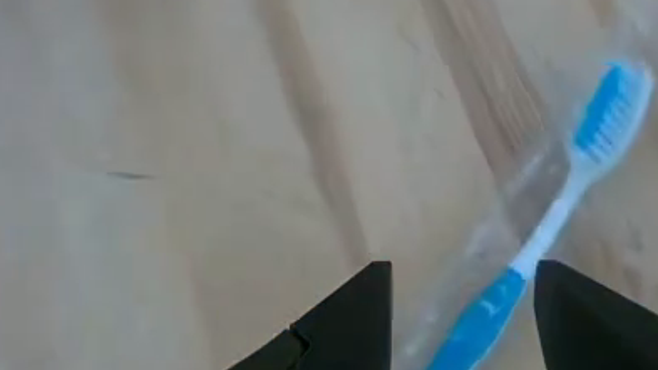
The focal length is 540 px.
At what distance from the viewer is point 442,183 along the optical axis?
0.510 feet

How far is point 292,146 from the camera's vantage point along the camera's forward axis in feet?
0.55

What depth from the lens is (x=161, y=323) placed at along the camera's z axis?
0.556 ft

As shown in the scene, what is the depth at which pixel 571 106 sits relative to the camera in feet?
0.49

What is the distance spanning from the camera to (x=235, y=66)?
0.17 m

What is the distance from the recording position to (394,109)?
0.529 ft

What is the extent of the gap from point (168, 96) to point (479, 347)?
120 mm

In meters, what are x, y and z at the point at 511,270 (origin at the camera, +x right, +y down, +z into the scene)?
(0.051, 0.024, 0.147)

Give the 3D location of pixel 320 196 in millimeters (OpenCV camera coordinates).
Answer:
(-2, 3, 163)

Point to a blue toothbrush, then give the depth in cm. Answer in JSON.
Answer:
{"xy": [516, 280], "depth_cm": 14.6}

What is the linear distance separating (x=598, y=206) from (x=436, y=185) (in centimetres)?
4.7

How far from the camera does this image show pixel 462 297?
0.495 ft

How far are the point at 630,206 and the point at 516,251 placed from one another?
35 mm

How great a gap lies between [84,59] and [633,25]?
0.17 m

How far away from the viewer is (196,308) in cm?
16.8

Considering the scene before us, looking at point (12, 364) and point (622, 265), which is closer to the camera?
point (622, 265)

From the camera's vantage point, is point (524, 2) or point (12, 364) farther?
point (12, 364)
